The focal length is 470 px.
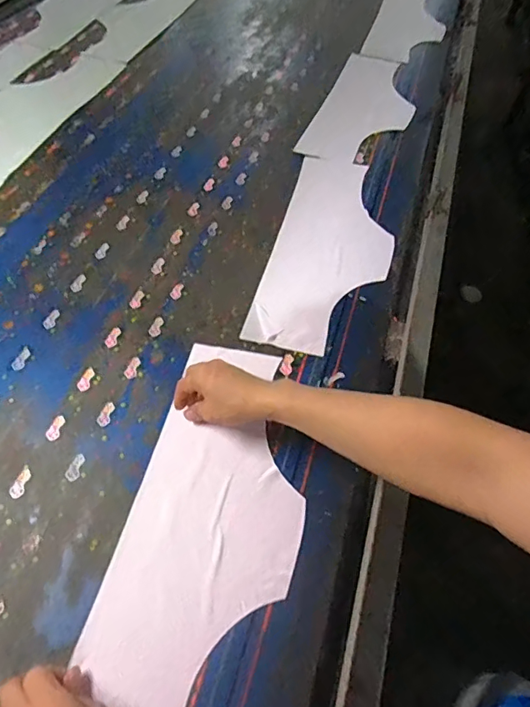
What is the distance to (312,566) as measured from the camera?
0.527 m

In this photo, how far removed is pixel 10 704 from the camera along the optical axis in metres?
0.402

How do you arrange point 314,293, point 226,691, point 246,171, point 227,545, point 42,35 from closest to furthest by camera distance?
point 226,691, point 227,545, point 314,293, point 246,171, point 42,35

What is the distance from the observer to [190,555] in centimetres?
51.2

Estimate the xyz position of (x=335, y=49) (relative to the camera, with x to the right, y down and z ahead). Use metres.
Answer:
(0.179, -0.770, 1.203)

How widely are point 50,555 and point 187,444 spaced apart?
188 mm

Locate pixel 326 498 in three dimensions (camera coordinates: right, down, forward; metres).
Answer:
(0.072, 0.171, 0.561)

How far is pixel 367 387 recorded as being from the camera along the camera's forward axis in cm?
65.3

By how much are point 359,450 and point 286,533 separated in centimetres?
15.2

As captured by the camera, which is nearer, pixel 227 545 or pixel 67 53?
pixel 227 545

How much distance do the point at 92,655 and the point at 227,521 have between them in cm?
17.9

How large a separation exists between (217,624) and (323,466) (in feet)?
0.674

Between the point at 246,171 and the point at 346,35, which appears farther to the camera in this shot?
the point at 346,35

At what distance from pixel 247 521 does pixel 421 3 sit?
61.35 inches

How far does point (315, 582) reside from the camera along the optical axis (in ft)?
1.705

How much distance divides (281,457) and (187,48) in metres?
1.101

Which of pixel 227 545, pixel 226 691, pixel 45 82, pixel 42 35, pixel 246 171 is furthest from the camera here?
pixel 42 35

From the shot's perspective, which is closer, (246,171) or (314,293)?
(314,293)

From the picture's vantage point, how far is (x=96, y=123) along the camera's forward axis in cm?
99.0

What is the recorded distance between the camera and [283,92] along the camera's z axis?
3.570 feet

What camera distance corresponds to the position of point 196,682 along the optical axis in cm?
45.5

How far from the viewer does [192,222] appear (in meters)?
0.829

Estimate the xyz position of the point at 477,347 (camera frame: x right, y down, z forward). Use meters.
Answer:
(0.799, -0.024, 1.787)
